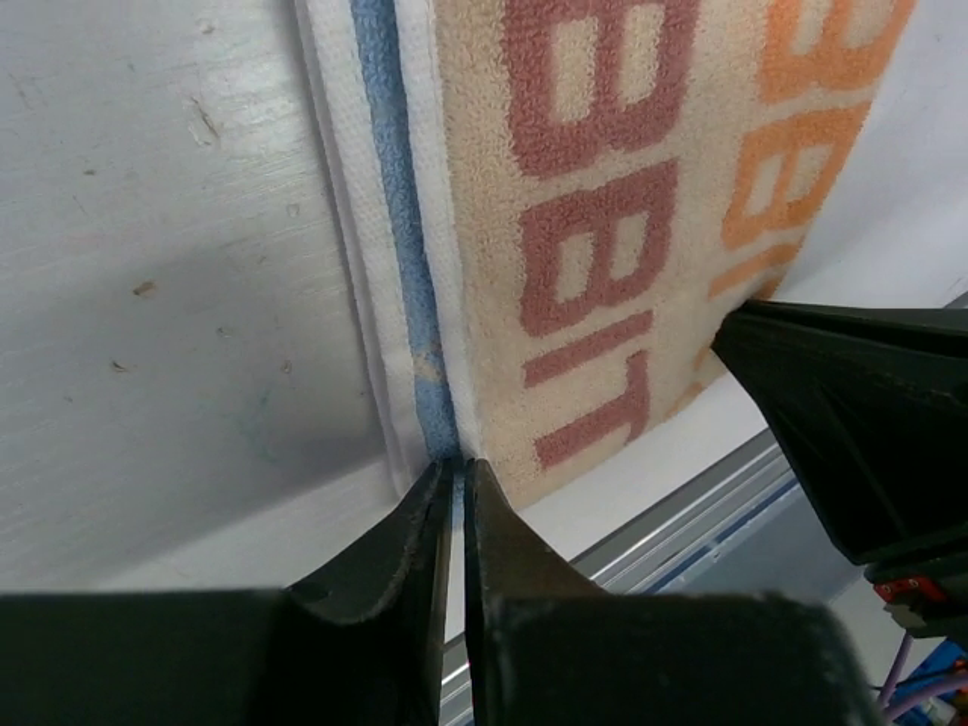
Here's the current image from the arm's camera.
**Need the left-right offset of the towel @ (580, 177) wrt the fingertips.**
The arm's lateral step to align the jaws with the towel @ (580, 177) is 26 mm right.

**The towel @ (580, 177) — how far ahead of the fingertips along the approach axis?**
Only counting the approach direction, the towel @ (580, 177) is forward of the fingertip plane by 28 mm.

